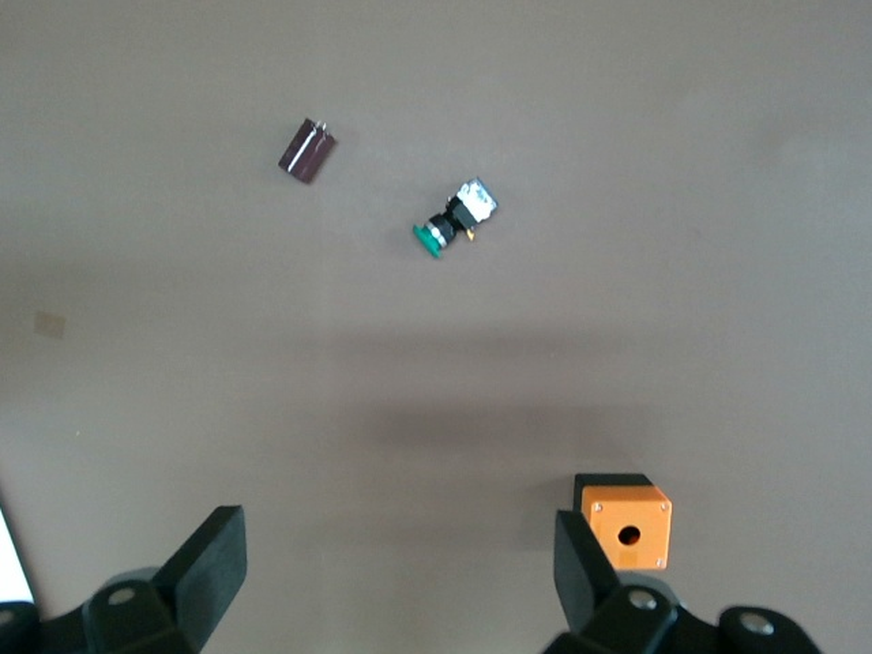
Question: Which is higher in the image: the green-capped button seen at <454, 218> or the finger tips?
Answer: The green-capped button seen at <454, 218>

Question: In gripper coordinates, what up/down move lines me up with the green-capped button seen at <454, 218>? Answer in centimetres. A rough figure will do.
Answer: Up: 12 centimetres

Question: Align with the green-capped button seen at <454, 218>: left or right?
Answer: Right

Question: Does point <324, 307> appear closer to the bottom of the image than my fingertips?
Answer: No

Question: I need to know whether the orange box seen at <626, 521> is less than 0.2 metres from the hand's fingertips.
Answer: No

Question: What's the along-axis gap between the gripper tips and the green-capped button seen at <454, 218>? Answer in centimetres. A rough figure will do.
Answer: 35 centimetres

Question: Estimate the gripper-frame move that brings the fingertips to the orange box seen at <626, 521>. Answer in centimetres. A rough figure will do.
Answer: Right: 19 centimetres, down: 16 centimetres, forward: 32 centimetres

